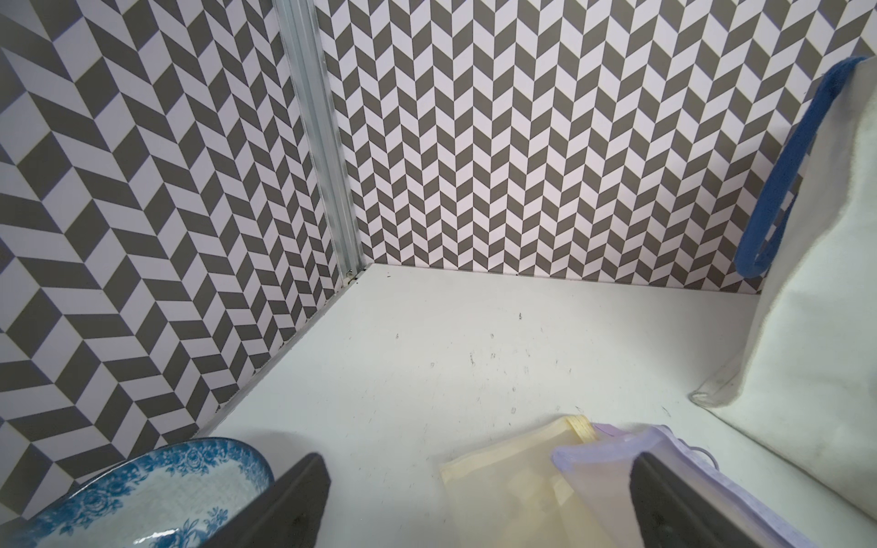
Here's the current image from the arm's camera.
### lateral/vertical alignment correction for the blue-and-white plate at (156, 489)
Left 183 mm, down 95 mm.

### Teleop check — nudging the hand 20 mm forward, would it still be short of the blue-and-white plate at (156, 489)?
Yes.

